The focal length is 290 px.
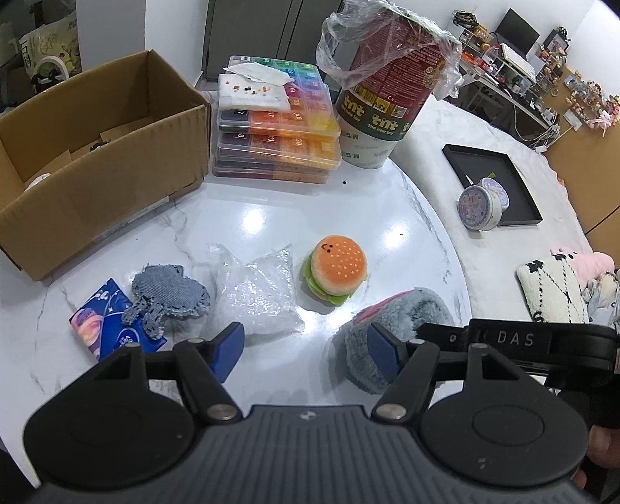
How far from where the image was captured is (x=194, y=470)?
40mm

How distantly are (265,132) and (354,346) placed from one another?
217 millimetres

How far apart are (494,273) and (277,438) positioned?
2.821 ft

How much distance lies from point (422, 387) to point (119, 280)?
23.9cm

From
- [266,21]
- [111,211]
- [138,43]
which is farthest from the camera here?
[266,21]

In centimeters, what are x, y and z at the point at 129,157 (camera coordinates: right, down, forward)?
(-13.0, -7.4, 17.3)

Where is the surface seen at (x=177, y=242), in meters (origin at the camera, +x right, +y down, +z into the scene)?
(-0.117, -0.015, 0.242)

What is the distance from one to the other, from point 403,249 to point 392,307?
0.131 m

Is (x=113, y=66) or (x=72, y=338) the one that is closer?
(x=72, y=338)

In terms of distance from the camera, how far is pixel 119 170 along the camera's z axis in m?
0.173

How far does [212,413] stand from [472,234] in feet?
2.902

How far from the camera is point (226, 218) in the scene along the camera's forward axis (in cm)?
26.8

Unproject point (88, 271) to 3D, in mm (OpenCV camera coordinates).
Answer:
(-195, 11, 203)

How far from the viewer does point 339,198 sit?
321mm

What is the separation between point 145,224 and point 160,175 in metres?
0.057

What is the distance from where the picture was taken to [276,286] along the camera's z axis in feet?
0.722

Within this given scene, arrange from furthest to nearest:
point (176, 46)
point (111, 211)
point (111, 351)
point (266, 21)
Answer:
point (266, 21) > point (176, 46) > point (111, 211) > point (111, 351)

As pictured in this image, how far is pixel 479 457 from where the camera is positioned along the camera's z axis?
39 mm

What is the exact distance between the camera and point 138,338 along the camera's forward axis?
173 mm

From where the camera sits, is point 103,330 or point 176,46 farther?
point 176,46

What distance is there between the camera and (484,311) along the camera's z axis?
634mm

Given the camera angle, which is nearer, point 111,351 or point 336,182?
point 111,351

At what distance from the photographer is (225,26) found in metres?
1.236
